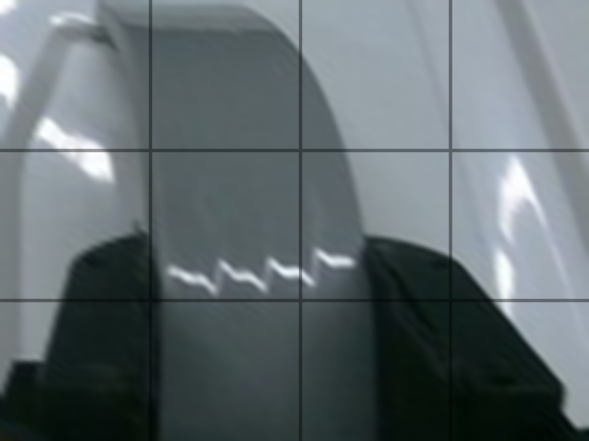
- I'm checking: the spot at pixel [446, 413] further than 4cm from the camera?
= yes
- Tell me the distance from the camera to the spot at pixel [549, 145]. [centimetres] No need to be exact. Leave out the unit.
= 19
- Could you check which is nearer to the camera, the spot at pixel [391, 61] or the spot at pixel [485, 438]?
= spot at pixel [485, 438]
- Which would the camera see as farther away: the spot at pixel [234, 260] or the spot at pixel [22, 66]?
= spot at pixel [22, 66]
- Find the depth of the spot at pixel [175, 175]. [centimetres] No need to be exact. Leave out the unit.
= 11
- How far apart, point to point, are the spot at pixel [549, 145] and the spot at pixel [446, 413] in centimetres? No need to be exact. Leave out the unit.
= 12
